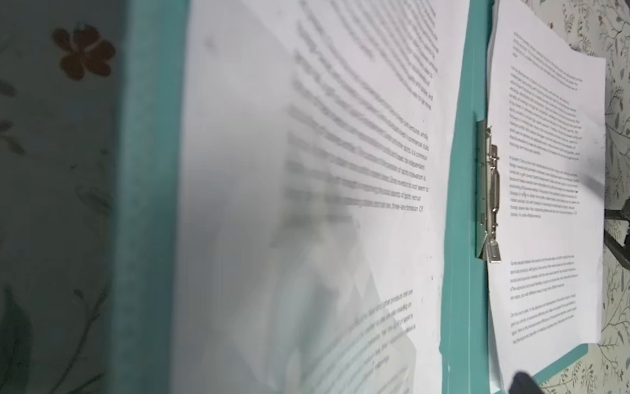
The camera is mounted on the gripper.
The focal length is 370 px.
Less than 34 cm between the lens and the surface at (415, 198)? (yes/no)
yes

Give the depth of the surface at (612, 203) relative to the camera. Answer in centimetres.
approx. 42.4 cm

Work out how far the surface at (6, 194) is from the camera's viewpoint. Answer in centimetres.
approx. 13.1 cm

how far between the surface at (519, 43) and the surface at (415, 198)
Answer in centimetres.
approx. 19.0 cm

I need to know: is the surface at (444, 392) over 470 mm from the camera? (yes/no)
no

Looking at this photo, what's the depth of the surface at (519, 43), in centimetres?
approx. 28.7 cm

